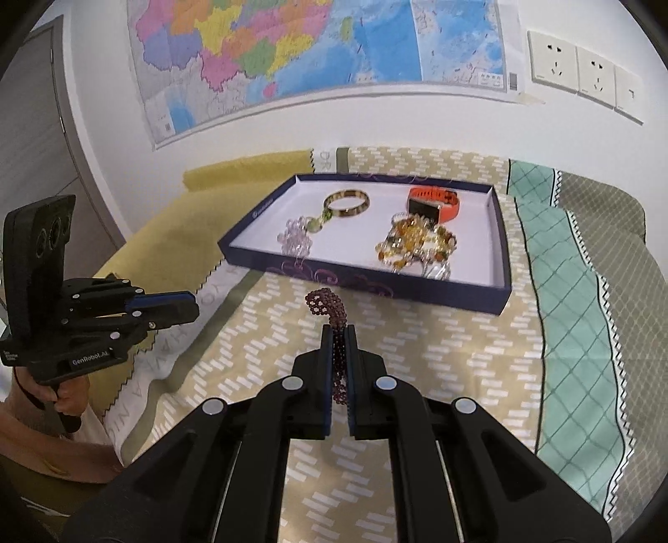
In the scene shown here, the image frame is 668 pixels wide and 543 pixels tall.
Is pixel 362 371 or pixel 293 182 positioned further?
pixel 293 182

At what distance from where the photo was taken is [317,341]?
196mm

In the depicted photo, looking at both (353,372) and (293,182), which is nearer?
(353,372)

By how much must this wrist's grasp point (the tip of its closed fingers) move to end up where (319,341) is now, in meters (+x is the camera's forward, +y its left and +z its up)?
(0.067, 0.015, -0.021)

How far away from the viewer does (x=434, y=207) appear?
0.876ft

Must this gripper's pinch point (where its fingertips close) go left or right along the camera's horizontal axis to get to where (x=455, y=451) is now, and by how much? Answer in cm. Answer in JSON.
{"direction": "right", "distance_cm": 3.3}

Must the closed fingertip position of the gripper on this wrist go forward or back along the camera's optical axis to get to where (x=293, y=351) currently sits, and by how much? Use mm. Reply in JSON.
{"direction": "forward", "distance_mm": 63}

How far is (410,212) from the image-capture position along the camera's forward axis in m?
0.293

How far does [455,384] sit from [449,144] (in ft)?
1.175

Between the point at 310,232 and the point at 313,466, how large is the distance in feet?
0.815

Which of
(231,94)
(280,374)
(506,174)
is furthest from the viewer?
(231,94)

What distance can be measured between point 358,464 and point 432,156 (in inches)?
15.88

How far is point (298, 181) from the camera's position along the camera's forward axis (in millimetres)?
394

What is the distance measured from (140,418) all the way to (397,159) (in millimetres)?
479

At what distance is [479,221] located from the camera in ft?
0.886

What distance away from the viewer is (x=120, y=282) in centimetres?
16.3

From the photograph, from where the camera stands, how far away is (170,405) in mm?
150

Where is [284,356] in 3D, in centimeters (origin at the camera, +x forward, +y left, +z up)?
(19.0, 4.0, -6.8)

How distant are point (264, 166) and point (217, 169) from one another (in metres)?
0.153

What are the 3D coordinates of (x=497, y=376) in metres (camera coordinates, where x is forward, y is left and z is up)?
(0.142, -0.112, -0.075)

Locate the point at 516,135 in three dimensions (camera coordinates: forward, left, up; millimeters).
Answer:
(288, -282, 208)

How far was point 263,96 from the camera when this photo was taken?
40.5 cm

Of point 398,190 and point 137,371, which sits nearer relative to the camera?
point 137,371

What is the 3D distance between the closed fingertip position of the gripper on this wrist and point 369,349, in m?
0.062

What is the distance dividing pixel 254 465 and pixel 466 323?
7.20 inches

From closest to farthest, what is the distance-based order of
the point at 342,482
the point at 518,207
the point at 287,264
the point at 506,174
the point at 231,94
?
the point at 342,482, the point at 287,264, the point at 518,207, the point at 506,174, the point at 231,94

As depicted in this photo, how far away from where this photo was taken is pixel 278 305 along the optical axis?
23.2 centimetres
